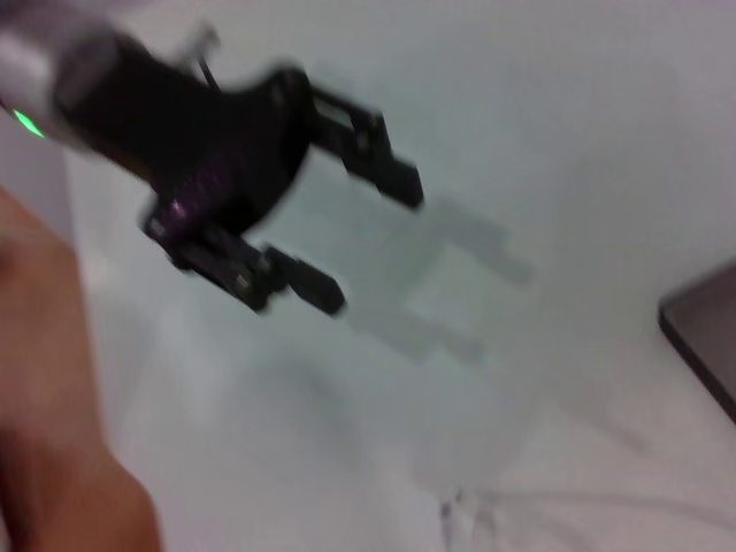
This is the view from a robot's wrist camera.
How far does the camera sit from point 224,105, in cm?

26.8

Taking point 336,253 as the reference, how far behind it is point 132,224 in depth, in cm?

6.8

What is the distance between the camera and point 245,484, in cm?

38.3

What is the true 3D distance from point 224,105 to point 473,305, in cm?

19.1

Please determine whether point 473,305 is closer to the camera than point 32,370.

Yes.

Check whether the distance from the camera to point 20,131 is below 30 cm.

No.

